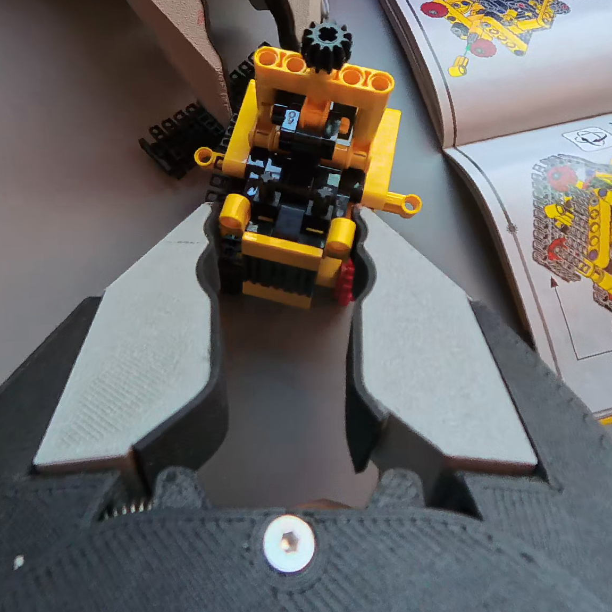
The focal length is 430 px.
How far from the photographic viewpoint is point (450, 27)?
181 mm

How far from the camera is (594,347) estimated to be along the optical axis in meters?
0.164

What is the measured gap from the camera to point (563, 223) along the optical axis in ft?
0.534

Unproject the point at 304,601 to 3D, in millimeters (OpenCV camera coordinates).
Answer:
(0, 30, 50)

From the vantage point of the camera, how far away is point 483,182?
16.7cm

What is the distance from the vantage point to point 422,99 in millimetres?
190

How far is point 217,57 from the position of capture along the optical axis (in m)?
0.140

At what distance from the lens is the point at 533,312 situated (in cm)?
16.2

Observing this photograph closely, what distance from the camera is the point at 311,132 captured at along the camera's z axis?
0.396 ft

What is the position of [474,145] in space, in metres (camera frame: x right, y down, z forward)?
(0.074, -0.073, 0.183)

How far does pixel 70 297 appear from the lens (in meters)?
0.167
